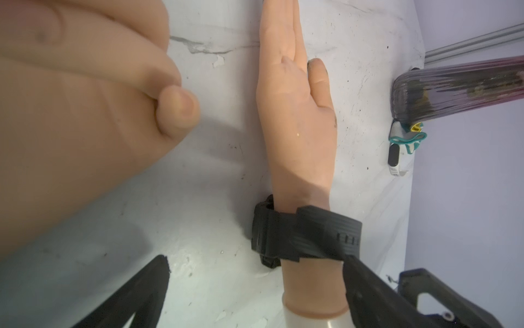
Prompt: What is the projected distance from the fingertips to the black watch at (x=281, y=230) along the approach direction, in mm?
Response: around 24 mm

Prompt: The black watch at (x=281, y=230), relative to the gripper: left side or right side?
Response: right

